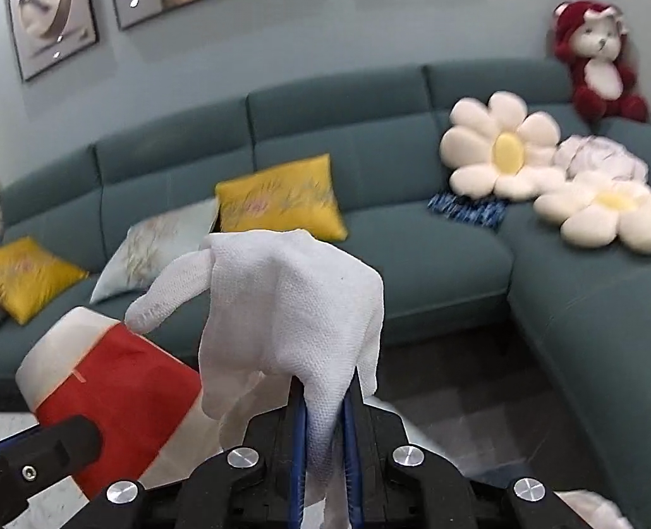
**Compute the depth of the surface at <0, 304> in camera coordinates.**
Maybe 1.110 meters.

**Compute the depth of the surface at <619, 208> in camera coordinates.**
Maybe 0.835 meters.

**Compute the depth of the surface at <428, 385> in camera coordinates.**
Maybe 1.126 meters.

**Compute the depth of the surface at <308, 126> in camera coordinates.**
Maybe 1.448 meters.

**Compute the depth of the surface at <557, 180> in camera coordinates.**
Maybe 1.163 meters.

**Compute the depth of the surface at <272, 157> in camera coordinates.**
Maybe 1.439 meters.

